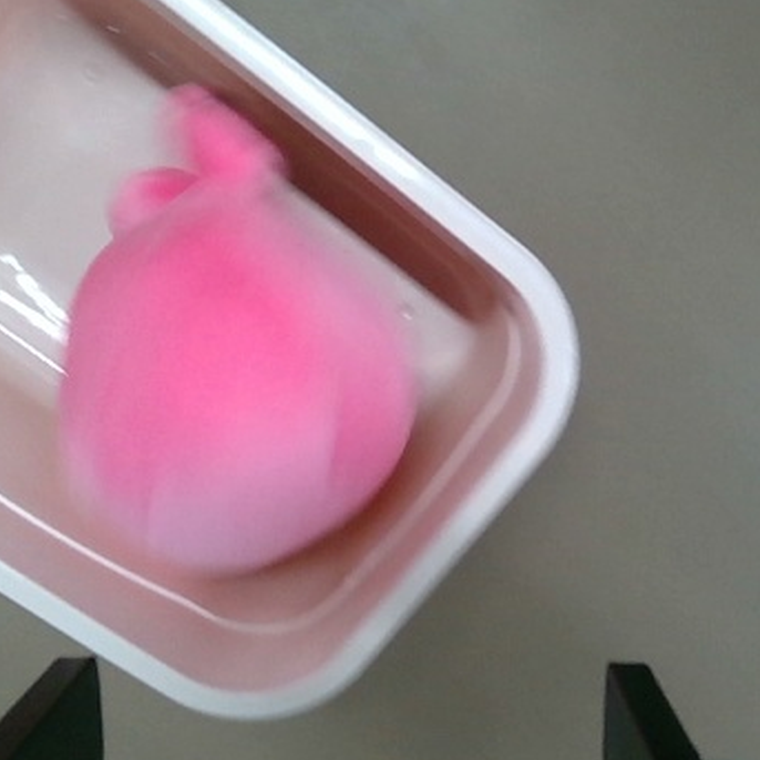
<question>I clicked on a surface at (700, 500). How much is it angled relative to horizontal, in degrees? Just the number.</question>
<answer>0</answer>
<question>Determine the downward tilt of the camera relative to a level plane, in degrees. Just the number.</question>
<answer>78</answer>
